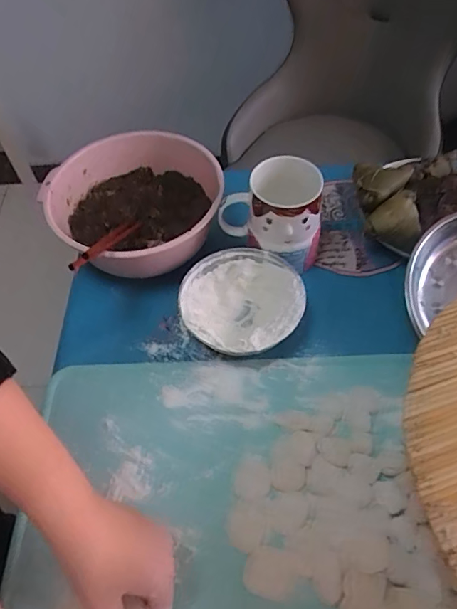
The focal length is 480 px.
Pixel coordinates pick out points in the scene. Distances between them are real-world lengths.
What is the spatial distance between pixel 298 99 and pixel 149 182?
0.547m

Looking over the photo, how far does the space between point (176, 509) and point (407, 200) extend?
425 millimetres

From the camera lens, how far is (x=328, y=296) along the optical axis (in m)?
0.599

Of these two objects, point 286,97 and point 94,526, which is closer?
point 94,526

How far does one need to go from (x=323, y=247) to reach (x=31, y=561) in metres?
0.471

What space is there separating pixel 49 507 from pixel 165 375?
21.5 cm

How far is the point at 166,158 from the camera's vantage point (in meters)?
0.663

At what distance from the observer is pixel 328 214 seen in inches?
26.03

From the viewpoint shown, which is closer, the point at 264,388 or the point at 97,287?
the point at 264,388

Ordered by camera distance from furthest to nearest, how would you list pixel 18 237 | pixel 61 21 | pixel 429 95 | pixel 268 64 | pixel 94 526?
pixel 18 237 → pixel 61 21 → pixel 429 95 → pixel 268 64 → pixel 94 526

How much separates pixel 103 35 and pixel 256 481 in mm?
1176

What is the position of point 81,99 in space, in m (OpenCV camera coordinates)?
(-0.454, -0.635, 1.496)

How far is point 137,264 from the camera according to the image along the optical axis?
22.27 inches

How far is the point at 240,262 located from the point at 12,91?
1.413 m

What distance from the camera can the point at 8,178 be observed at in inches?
75.81

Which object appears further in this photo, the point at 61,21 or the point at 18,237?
the point at 18,237

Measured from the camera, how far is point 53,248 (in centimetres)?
189.4

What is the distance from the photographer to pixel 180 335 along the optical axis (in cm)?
57.9

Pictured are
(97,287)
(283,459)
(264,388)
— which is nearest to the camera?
(283,459)

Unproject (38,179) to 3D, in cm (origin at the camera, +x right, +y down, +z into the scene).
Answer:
(-75.4, -49.5, 192.6)

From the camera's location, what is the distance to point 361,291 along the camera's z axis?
23.33 inches

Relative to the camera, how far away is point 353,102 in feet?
3.496

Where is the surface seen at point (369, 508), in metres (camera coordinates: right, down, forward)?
(0.132, 0.191, 0.451)
